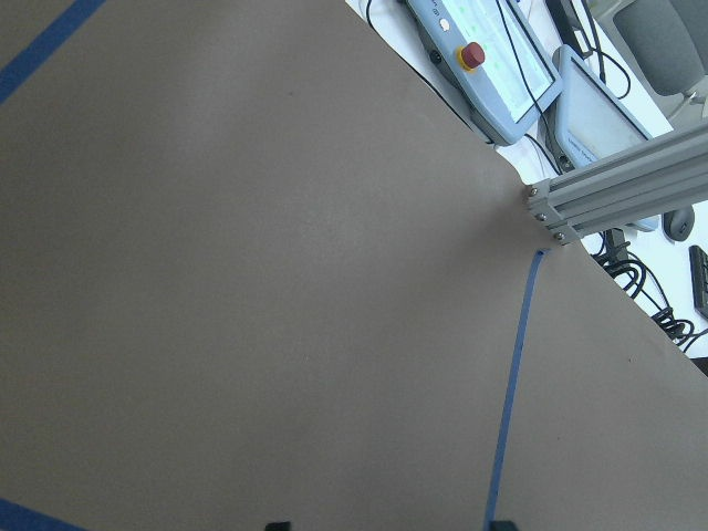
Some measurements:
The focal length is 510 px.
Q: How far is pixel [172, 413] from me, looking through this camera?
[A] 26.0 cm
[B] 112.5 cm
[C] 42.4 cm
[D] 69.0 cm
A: [A]
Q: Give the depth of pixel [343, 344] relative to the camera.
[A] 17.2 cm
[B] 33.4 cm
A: [B]
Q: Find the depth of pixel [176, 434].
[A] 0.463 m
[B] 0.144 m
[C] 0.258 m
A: [C]
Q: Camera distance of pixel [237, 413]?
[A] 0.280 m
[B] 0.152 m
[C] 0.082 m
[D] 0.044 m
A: [A]
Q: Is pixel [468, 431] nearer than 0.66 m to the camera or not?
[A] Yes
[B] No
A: [A]
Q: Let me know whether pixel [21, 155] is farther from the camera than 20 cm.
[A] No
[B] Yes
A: [B]
